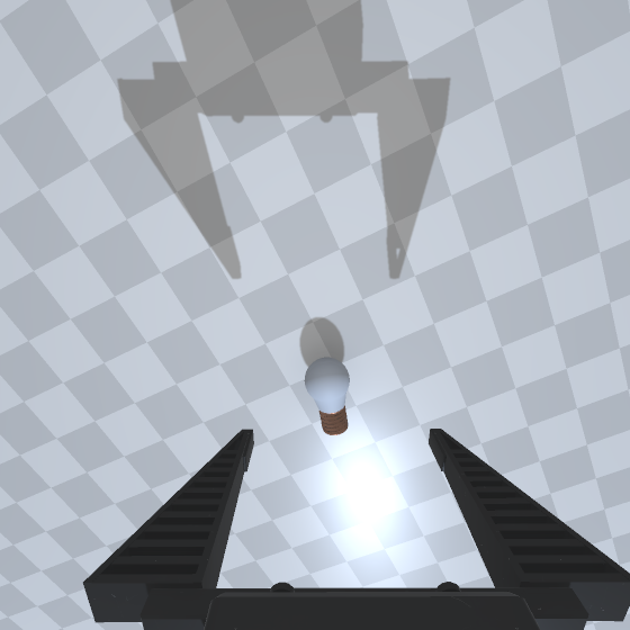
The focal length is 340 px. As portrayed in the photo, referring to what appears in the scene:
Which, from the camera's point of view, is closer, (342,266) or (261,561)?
(342,266)

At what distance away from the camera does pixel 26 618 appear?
246 mm

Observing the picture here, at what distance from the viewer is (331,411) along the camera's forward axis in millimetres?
165

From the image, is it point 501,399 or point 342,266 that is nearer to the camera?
point 342,266

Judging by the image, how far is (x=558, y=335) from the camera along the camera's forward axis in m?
0.17

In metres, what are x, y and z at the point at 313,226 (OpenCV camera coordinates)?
(-0.001, -0.040, 0.155)

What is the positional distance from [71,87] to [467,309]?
19.9 centimetres

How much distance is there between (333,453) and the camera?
7.75 inches

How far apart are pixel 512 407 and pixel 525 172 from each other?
0.12 meters

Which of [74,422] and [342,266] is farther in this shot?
[74,422]

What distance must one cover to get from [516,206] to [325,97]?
0.10 metres

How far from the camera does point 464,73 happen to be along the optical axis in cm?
13.5

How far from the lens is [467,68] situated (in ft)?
0.44

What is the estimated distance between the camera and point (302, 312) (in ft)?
0.55

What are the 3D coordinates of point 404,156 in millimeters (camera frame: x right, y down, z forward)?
(38, -68, 145)

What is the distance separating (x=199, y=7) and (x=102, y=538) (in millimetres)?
293

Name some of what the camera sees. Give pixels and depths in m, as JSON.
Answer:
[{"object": "bulb", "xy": [329, 393], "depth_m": 0.158}]

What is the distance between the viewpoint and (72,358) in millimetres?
177
